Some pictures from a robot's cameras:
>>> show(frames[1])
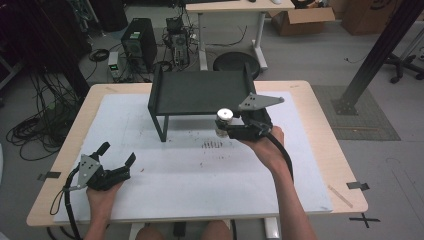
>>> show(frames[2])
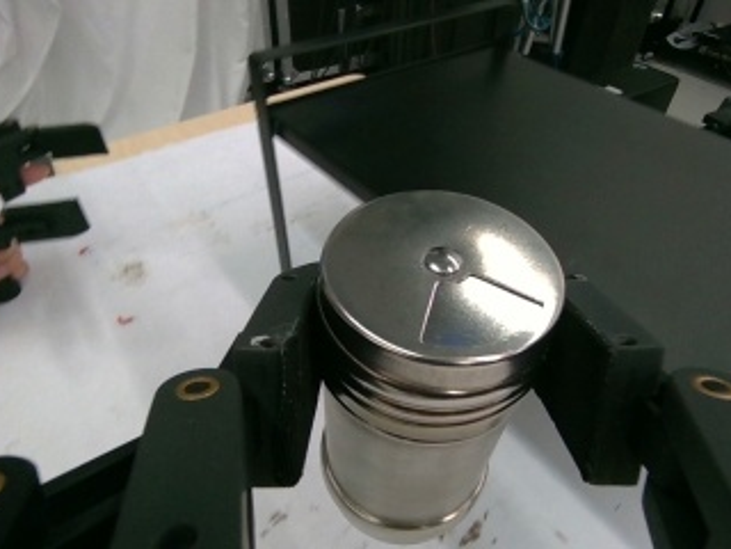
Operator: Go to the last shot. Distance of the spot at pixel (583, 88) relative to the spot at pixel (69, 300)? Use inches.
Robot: 16 inches
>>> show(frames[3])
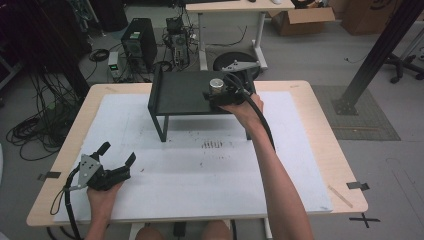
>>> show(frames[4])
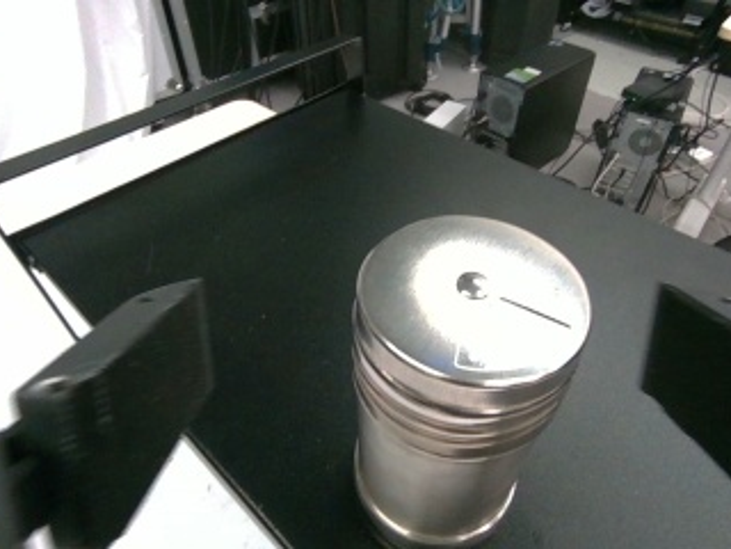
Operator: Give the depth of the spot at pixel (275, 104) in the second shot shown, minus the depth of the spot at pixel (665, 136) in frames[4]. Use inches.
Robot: -41 inches
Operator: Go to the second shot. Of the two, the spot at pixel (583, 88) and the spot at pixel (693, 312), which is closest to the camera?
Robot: the spot at pixel (693, 312)
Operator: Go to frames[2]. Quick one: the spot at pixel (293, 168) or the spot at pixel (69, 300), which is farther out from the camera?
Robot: the spot at pixel (293, 168)
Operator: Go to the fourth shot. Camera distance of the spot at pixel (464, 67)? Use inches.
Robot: 93 inches
